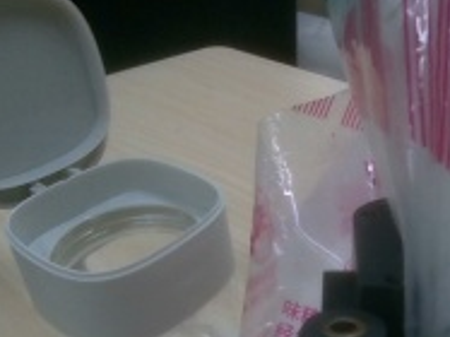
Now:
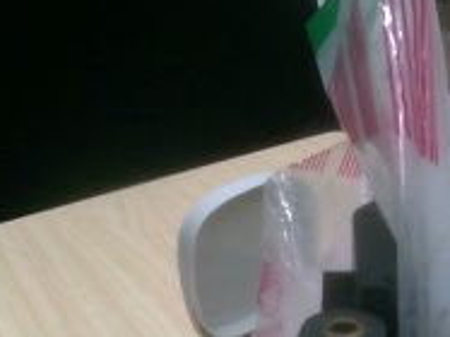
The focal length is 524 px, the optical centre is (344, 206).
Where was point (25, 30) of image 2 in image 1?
out of view
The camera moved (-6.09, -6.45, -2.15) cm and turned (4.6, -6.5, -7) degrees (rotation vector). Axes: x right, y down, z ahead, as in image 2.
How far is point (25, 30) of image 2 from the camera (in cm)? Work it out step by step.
Same point in image 1: out of view, so can't triangulate
Estimated depth ≈ 72.3 cm
